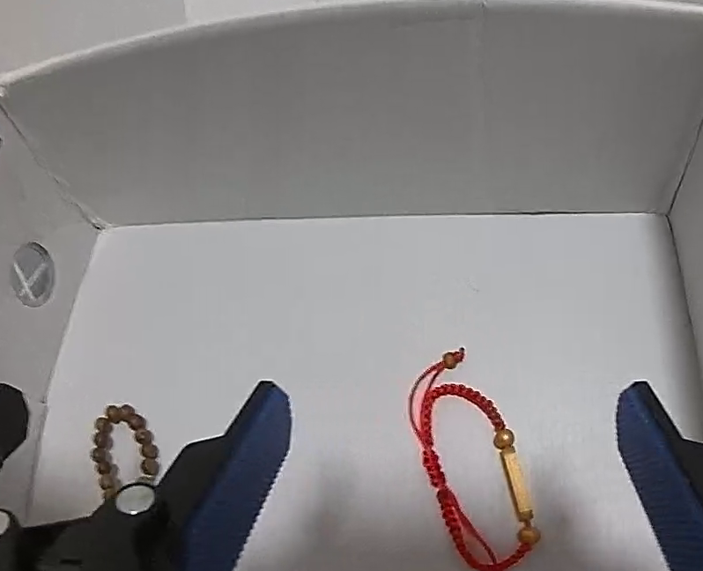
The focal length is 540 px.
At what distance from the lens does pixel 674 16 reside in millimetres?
145

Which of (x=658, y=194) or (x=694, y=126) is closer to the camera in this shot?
(x=694, y=126)

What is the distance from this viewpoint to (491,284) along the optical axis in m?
0.239

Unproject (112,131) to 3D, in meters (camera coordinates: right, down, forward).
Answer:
(-0.118, -0.070, 0.237)

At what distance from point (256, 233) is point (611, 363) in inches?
7.29

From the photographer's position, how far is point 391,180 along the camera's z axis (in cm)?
24.6

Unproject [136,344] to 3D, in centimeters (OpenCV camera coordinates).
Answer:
(-11.3, 3.1, 26.7)

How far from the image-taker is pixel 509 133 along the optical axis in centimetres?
20.9

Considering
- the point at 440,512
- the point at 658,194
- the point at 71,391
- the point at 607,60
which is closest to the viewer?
the point at 607,60

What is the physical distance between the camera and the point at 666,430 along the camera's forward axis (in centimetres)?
8.3

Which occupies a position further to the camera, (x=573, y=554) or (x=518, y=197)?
(x=518, y=197)

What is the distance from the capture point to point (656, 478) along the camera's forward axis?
0.082 m

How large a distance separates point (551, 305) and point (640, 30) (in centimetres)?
12.3

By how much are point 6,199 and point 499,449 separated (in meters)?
0.259

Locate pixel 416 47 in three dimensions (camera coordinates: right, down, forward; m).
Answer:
(0.021, -0.085, 0.181)

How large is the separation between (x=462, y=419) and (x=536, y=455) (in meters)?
0.033

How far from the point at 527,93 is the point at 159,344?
207 millimetres

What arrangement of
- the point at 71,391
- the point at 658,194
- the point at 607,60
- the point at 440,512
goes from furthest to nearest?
1. the point at 71,391
2. the point at 658,194
3. the point at 440,512
4. the point at 607,60

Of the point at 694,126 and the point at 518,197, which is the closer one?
the point at 694,126

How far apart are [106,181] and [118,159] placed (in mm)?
23

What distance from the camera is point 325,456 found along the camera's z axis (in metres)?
0.218

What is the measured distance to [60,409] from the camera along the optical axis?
25.9 cm

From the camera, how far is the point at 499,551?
181mm
